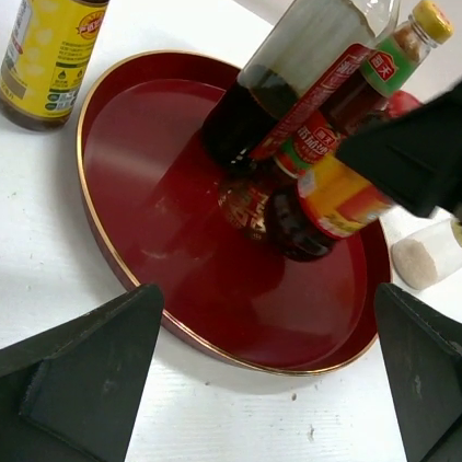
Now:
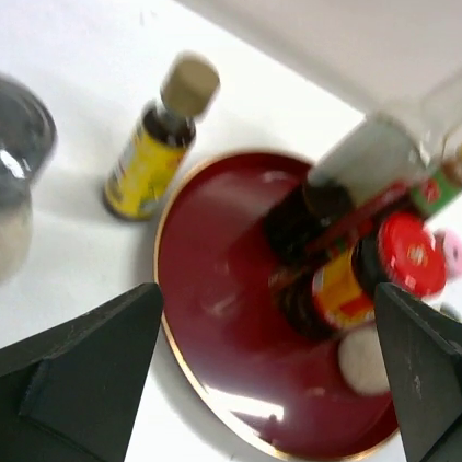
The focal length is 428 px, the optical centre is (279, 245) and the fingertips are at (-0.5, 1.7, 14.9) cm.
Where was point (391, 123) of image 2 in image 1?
out of view
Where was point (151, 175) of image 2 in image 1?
[60, 51]
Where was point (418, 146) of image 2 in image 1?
[365, 14]
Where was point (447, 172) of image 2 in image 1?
[400, 43]
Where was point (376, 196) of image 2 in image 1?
[322, 81]
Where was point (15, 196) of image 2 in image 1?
out of view
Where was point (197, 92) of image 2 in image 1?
out of view
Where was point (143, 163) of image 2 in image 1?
[47, 30]
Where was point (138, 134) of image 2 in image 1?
out of view
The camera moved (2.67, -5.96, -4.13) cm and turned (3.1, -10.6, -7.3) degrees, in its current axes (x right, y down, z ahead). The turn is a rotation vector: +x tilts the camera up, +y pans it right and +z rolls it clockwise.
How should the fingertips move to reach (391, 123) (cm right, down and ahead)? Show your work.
Match in image 1: out of view, so can't triangulate
Estimated depth ≈ 30.7 cm
Right of the camera ≈ 8.0 cm
Down from the camera ≈ -8.9 cm
Offset = (right, down, depth) - fingertips = (8.0, -8.9, 30.7) - (-0.5, 1.7, 14.9) = (8.5, -10.6, 15.8) cm
Would the fingertips close on that exact spot? no
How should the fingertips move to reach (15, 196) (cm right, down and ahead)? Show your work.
Match in image 1: out of view, so can't triangulate
Estimated depth ≈ 20.5 cm
Right of the camera ≈ -12.8 cm
Down from the camera ≈ -2.4 cm
Offset = (right, down, depth) - fingertips = (-12.8, -2.4, 20.5) - (-0.5, 1.7, 14.9) = (-12.3, -4.1, 5.6) cm
Would the fingertips close on that exact spot? no
